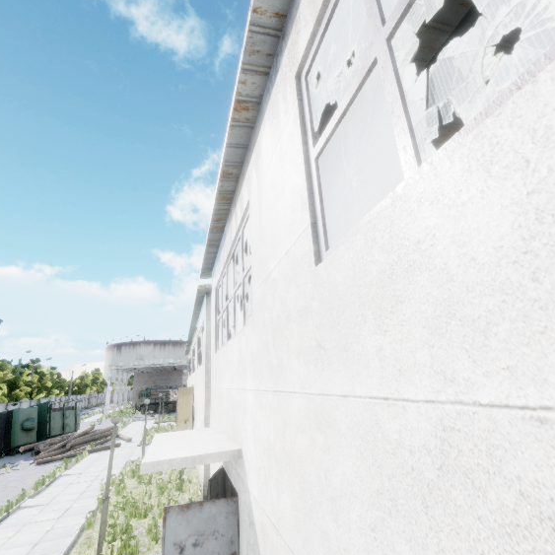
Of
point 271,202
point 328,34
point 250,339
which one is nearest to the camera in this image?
point 328,34

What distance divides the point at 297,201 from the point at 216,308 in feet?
25.5

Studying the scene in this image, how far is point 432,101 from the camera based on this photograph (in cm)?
511

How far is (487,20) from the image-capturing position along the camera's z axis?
12.7ft

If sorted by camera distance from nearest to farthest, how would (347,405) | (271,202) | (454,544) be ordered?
(454,544) < (347,405) < (271,202)

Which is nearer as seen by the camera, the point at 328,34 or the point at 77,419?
the point at 328,34

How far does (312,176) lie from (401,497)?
2351 mm

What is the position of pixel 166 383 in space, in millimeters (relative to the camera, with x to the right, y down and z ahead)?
(-25821, 24648, 75655)

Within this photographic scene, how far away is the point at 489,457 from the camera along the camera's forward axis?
1.08m

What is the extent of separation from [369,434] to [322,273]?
44.0 inches

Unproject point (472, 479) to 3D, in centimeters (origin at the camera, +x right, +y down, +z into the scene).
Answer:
(70, 73, 114)

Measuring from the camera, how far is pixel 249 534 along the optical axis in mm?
4550

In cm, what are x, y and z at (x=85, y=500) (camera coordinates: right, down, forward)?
(-777, 900, 1348)

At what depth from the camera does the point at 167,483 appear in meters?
14.2

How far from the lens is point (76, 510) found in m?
12.4

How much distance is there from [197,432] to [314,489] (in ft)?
18.9

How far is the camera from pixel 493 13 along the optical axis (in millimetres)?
3792

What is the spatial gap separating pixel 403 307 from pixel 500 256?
0.54 meters

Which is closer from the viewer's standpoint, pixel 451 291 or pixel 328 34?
pixel 451 291

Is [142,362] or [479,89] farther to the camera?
[142,362]

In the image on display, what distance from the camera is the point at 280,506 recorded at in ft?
10.7

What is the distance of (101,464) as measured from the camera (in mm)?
19690

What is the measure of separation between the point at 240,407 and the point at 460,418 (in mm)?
4879
